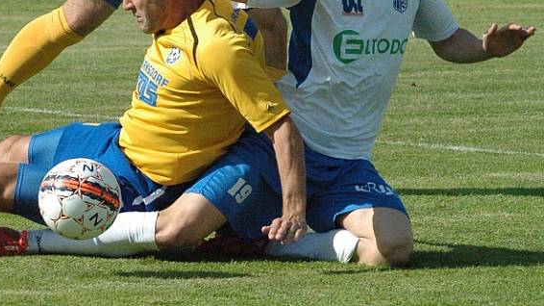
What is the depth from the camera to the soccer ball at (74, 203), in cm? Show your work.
Edge pixels: (37, 198), (121, 198)
Real size across the line of sight ≈ 28.3 cm
Size in the image = 121 - 37 = 84 px
Focal length ≈ 3610 px
Depth = focal length * real size / size in the image = 3610 * 28.3 / 84 = 1216.2 cm
